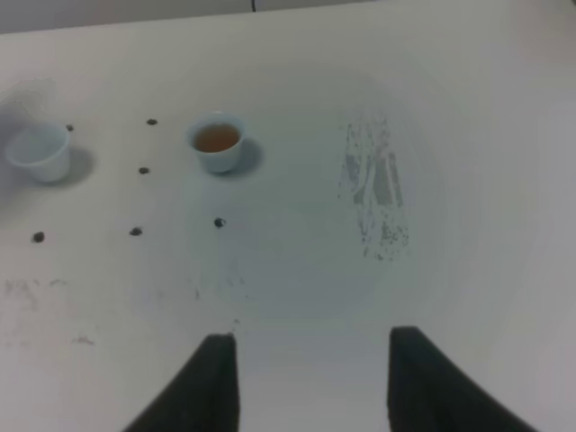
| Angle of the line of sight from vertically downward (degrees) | 41 |
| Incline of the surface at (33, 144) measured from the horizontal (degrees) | 46 |
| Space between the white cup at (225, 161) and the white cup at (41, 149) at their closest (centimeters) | 10 |
